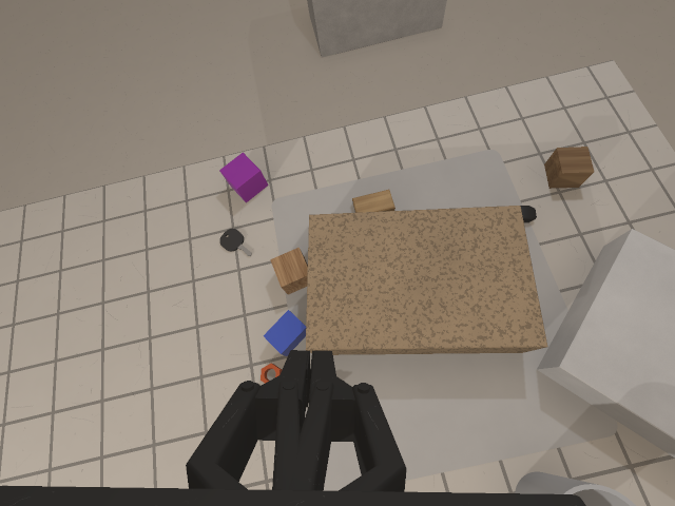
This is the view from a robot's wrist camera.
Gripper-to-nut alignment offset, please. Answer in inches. 2.4 inches left, 5.0 inches down
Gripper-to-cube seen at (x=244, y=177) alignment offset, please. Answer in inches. 3.8 inches left, 2.2 inches up
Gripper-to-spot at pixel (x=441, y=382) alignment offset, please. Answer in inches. 4.5 inches right, 5.2 inches down
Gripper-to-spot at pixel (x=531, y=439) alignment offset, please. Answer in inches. 7.5 inches right, 6.6 inches down
